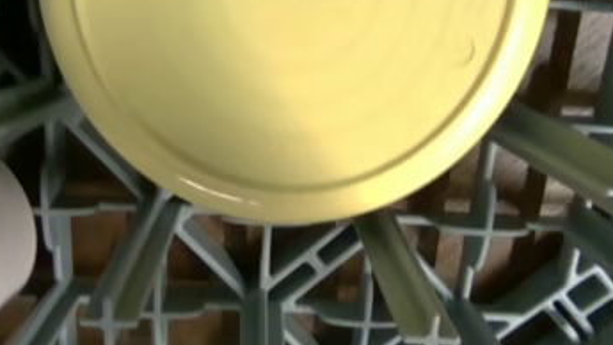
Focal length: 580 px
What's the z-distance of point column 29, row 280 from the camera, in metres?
0.208
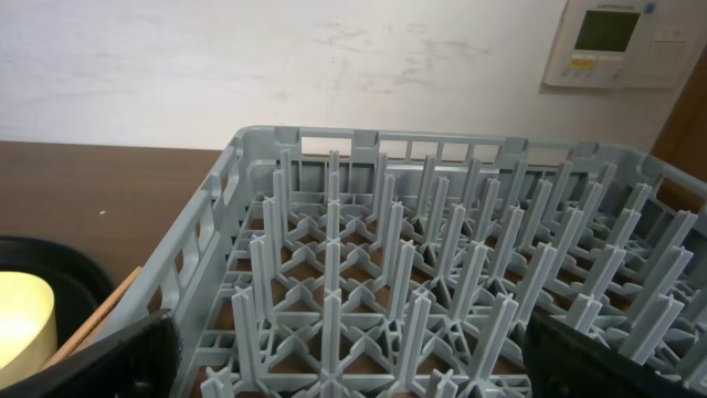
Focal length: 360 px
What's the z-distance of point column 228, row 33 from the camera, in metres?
0.525
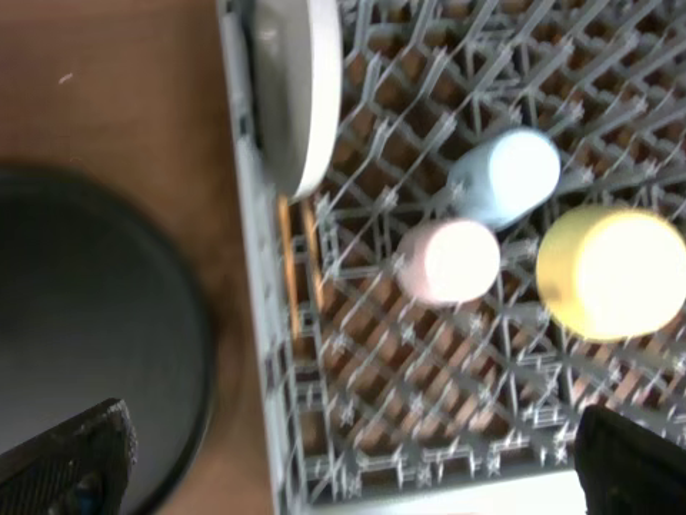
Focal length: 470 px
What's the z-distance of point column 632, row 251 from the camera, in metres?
0.359
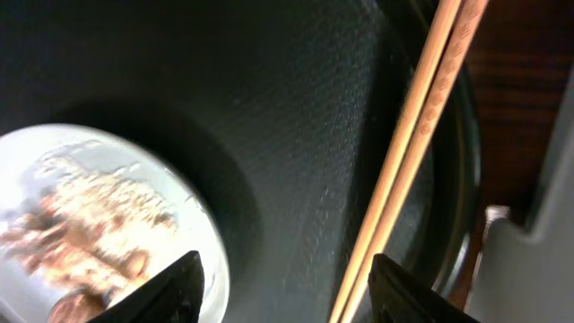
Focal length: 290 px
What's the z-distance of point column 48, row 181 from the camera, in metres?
0.188
